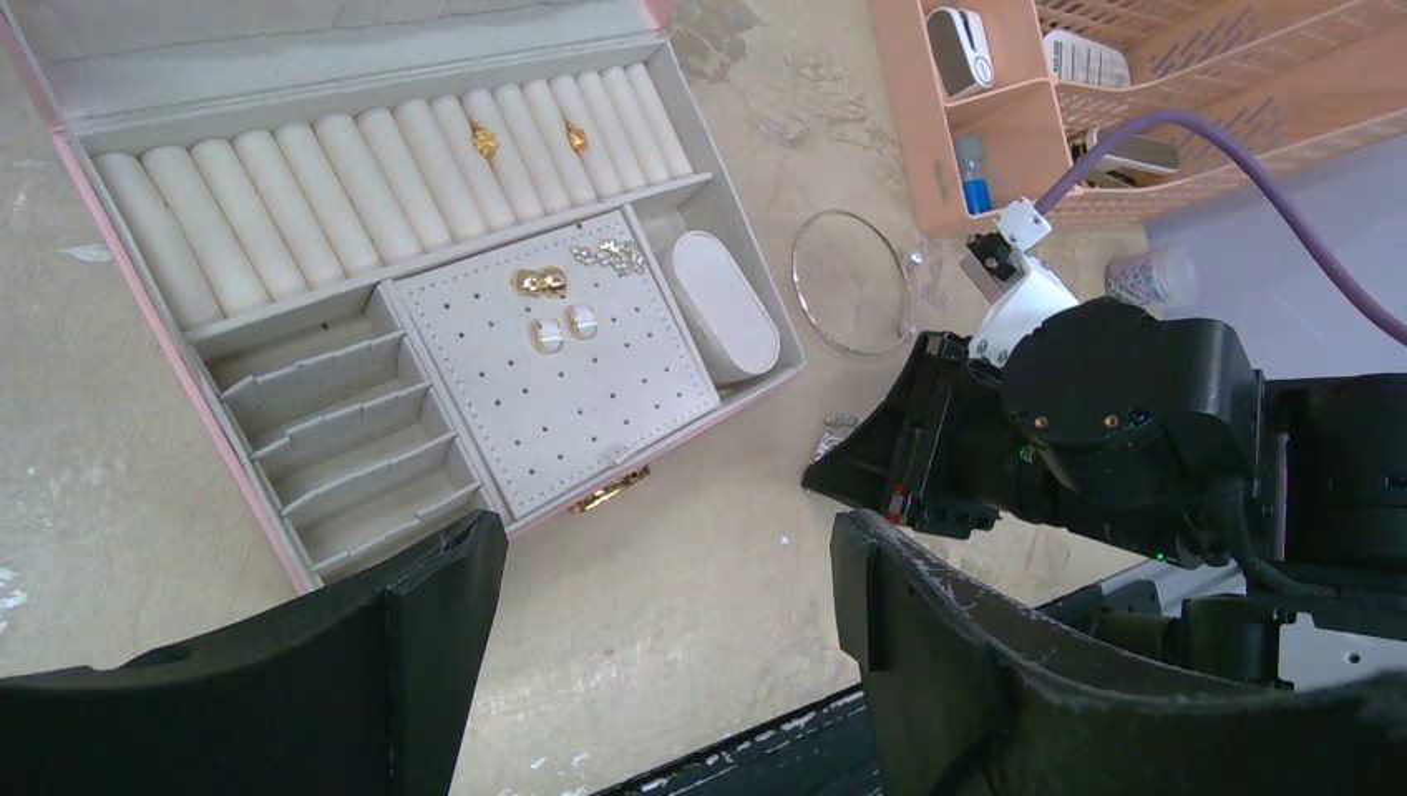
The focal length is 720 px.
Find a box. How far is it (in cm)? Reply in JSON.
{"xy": [188, 73], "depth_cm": 22.1}
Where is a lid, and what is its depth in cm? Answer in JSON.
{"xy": [130, 57], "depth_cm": 21.2}
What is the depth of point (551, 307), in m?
0.282
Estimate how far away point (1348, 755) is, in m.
0.038
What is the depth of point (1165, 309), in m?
0.657
